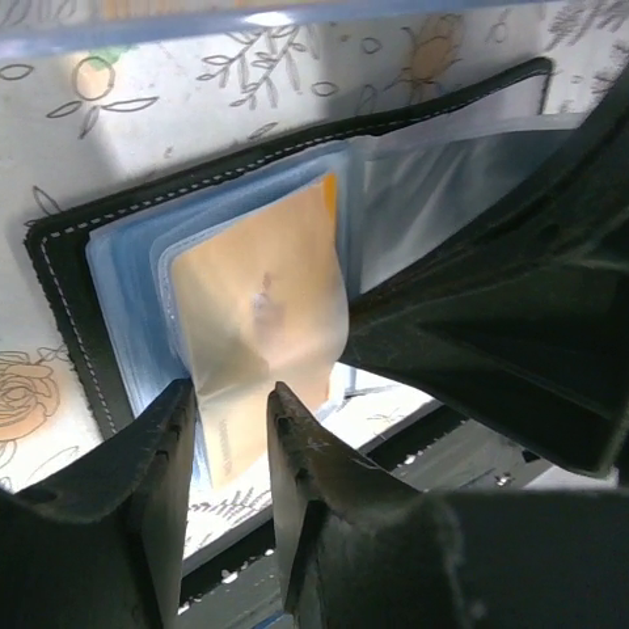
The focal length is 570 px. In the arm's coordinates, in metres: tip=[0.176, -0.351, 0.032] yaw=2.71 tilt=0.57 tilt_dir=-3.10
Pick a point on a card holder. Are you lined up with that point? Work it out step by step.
Card holder: pixel (59, 235)
Where the gripper would land: (221, 381)
Gap right in the image ≈ -0.032 m
Gap up in the image ≈ 0.045 m
Image right, in the arm's axes = (cos(yaw), sin(yaw)) = (cos(2.71), sin(2.71)) = (-0.908, 0.418)
Image up, in the arm's axes = (-sin(yaw), cos(yaw)) = (-0.418, -0.908)
Move = gap right × image right + gap up × image up = -0.032 × (-0.908, 0.418) + 0.045 × (-0.418, -0.908) = (0.010, -0.054) m
New position = tip + move = (0.176, -0.351) + (0.010, -0.054) = (0.186, -0.405) m
Length of the move = √(0.010² + (-0.054)²) = 0.055 m
Lined up (within 0.02 m)? 0.055 ≥ 0.02, so no
